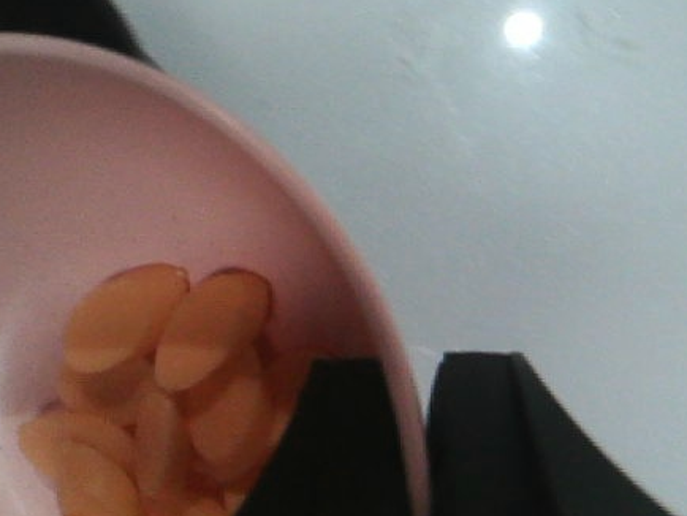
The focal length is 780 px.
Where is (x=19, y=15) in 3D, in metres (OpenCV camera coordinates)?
(-0.115, -0.087, 0.285)

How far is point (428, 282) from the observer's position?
302 mm

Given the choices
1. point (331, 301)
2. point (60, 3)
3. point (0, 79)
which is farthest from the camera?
point (60, 3)

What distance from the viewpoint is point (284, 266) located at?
14.6 centimetres

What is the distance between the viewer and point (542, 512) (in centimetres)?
8.8

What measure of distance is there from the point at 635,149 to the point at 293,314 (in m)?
0.200

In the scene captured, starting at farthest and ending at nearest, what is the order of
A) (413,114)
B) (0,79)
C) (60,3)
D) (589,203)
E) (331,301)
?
(413,114) > (589,203) > (60,3) > (331,301) > (0,79)

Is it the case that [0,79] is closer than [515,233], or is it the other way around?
[0,79]

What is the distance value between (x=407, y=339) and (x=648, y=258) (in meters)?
0.096

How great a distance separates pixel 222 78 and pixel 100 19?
82mm

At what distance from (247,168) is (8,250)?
0.052 metres

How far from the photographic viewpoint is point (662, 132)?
296 millimetres

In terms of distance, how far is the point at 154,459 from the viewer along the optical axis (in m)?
0.155

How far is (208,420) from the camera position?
6.02 inches

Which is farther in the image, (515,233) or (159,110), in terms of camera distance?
(515,233)

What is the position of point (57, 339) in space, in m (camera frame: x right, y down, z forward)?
(-0.056, 0.016, 0.160)

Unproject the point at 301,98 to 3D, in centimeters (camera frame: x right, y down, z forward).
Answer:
(-1.8, -6.8, 33.1)

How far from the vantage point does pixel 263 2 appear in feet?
1.134

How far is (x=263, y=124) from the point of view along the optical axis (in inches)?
13.07

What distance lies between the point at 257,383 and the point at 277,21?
0.231 m

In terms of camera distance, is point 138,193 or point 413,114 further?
point 413,114

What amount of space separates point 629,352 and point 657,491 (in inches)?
1.87

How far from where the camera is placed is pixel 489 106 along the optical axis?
1.026ft
